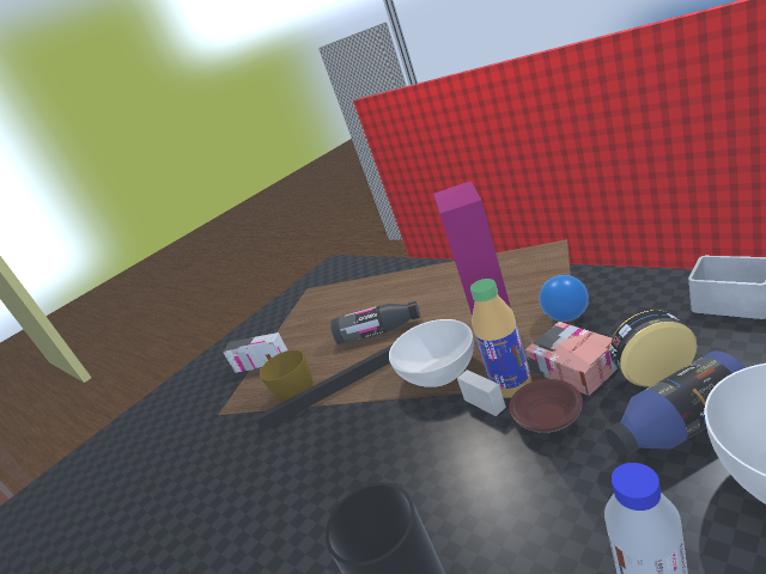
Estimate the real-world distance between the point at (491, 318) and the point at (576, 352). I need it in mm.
119
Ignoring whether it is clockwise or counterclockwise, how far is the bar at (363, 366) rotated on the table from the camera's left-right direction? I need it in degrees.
22
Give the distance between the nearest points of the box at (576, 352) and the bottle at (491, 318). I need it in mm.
7
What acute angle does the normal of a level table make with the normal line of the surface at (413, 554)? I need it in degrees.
90
